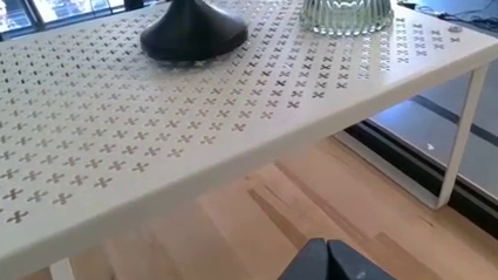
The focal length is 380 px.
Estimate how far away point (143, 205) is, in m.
0.156
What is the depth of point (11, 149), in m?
0.180
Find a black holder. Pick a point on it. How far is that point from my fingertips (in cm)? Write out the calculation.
Where the fingertips would meet: pixel (330, 253), depth ~ 10.9 cm
Black holder: pixel (198, 33), depth ~ 23.3 cm
Ahead = object depth - fingertip depth = 23.3 - 10.9 = 12.4 cm
Right of the fingertips ~ -7.0 cm
Down from the fingertips ~ -11.5 cm
Total distance = sqrt(ahead**2 + right**2 + down**2) = sqrt(12.4**2 + (-7.0)**2 + (-11.5)**2) = 18.3 cm
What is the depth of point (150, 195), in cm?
15.6
